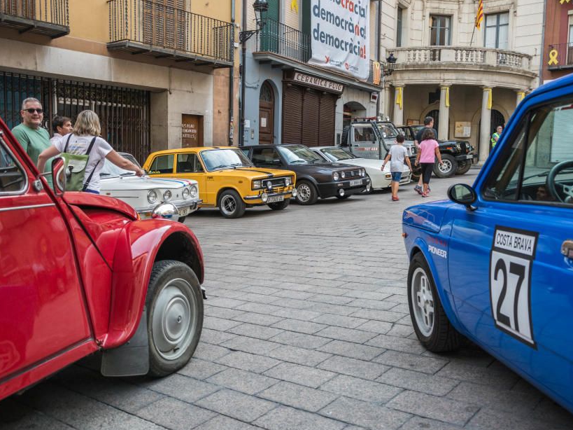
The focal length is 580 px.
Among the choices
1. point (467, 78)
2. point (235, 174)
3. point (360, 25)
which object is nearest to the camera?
point (235, 174)

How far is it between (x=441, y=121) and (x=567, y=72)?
747 cm

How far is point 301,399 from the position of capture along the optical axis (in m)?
3.12

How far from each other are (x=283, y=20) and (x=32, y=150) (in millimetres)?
17313

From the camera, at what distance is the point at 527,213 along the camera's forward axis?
2591 millimetres

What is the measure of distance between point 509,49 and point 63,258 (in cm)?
3347

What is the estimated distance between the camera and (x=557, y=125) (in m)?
2.57

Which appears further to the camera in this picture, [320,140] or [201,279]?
[320,140]

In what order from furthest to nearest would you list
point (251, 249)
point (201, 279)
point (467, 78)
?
1. point (467, 78)
2. point (251, 249)
3. point (201, 279)

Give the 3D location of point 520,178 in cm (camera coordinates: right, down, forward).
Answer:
(115, -18, 279)

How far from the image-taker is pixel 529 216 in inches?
100

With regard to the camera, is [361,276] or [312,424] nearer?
[312,424]

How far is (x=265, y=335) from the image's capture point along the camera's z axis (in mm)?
4202

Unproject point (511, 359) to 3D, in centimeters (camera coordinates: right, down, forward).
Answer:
(108, 69, 274)

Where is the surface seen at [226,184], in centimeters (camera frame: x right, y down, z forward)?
(-130, -66, 1254)

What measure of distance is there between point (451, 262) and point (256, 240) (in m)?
5.98

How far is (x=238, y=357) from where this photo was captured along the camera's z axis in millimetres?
3773

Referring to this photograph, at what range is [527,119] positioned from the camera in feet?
9.20

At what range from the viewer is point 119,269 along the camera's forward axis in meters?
3.08

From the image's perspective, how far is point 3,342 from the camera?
2.25m

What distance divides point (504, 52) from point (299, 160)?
19120 mm

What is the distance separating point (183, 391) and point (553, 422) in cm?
192

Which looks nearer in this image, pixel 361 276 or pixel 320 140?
pixel 361 276
